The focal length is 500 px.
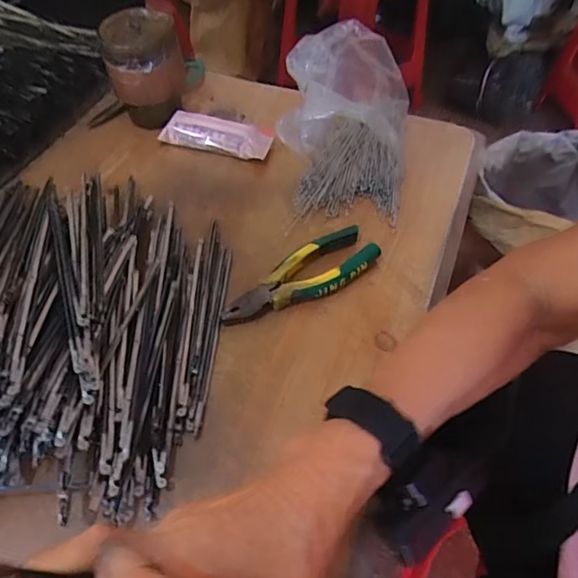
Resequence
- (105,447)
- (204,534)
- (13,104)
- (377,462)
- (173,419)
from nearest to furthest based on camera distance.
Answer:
(204,534) < (377,462) < (105,447) < (173,419) < (13,104)

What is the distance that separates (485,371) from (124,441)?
238 millimetres

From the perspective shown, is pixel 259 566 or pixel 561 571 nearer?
pixel 259 566

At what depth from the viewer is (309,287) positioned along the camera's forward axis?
440mm

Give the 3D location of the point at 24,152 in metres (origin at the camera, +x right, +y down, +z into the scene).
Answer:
(-0.298, -0.153, 0.564)

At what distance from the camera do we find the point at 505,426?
0.484 m

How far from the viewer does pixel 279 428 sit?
1.236 ft

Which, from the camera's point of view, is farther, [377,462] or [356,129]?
[356,129]

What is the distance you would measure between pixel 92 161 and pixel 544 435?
1.905 feet

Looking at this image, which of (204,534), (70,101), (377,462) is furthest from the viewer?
(70,101)

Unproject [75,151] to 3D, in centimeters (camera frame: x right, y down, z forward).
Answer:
(-25.7, -16.6, 60.3)

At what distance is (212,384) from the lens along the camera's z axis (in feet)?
1.296

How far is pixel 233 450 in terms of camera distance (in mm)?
365

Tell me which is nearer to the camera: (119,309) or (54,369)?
(54,369)

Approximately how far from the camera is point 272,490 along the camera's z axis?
10.11 inches

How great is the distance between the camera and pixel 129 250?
45.3 cm

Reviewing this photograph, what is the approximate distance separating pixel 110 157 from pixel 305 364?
14.23 inches

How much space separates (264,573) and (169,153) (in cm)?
48.8

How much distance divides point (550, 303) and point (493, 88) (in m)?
1.600

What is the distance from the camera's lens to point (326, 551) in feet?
0.782

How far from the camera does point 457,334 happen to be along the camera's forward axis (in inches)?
12.13

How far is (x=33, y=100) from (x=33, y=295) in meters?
0.296

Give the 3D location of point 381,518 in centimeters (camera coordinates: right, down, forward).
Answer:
(5.6, 13.8, 30.2)
